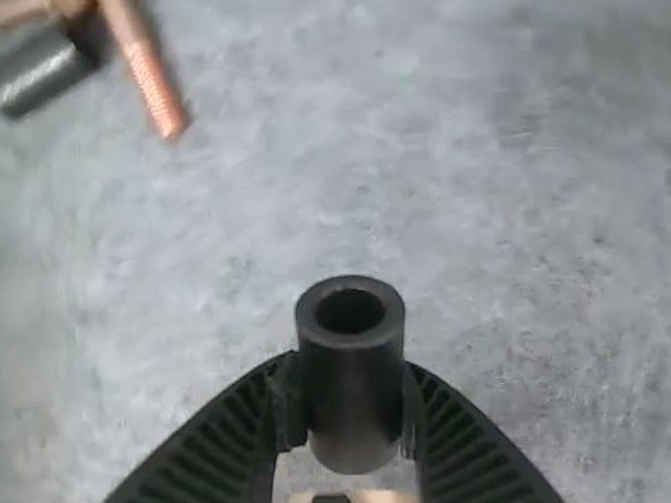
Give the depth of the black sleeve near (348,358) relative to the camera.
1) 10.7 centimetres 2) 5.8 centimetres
1
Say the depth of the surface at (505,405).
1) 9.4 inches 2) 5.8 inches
1
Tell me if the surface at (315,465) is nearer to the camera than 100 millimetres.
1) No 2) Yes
1
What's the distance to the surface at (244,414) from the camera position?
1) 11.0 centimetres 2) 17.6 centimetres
1
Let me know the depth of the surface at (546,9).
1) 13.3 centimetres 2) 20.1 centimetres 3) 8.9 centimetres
2
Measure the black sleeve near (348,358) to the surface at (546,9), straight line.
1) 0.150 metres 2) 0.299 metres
1
